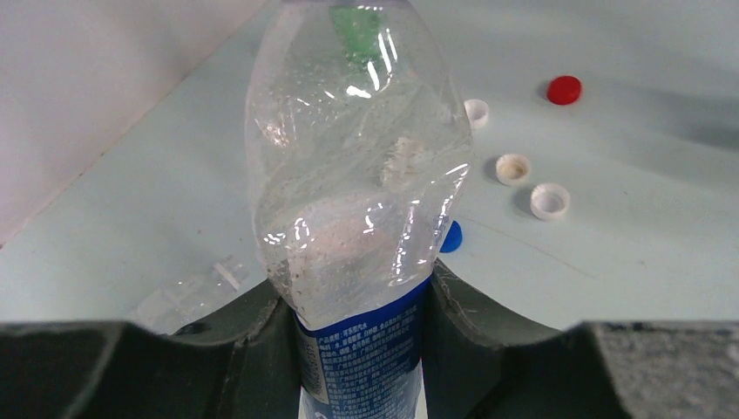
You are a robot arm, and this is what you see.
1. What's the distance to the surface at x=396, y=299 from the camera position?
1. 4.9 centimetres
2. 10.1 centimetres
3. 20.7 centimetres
2
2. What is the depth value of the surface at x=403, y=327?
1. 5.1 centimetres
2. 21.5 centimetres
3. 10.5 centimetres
3
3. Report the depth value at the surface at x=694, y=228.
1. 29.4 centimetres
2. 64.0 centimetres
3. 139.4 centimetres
1
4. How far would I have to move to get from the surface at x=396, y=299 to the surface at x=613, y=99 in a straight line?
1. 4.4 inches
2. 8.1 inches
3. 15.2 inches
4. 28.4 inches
3
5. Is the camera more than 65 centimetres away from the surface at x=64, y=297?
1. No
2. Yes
1
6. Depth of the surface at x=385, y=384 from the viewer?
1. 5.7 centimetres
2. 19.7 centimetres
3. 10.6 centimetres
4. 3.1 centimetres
3
